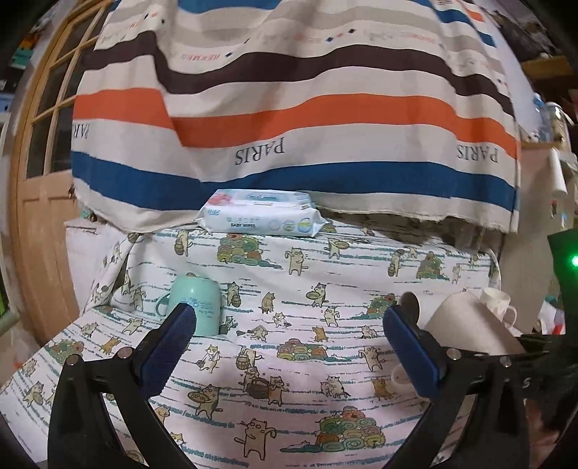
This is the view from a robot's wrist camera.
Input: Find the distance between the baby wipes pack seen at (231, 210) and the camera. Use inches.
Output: 13.9 inches
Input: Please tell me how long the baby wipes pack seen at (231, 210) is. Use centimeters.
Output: 20.3 centimeters
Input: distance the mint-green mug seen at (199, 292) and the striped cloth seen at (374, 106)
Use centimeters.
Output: 46.0 centimeters
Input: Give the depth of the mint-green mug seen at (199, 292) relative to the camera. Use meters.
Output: 0.316 meters
